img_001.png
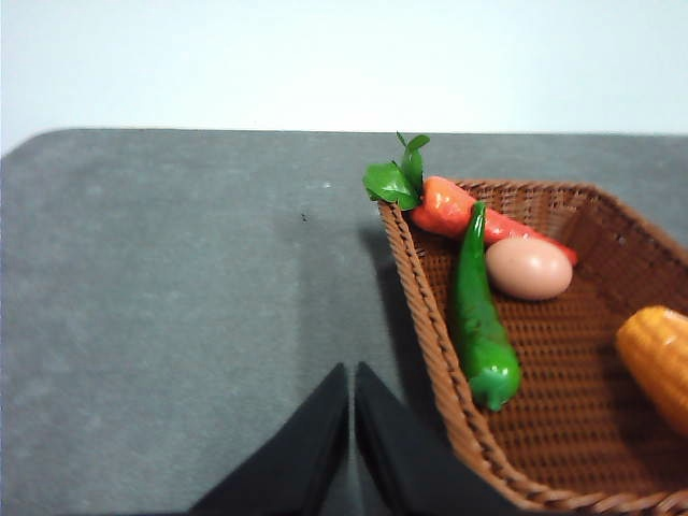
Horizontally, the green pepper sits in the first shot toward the right.
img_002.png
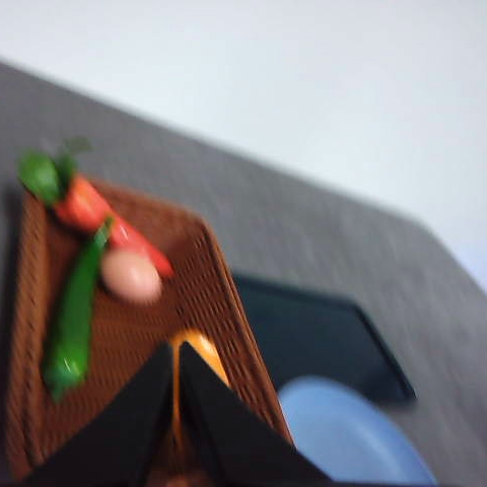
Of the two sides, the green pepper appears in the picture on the left.
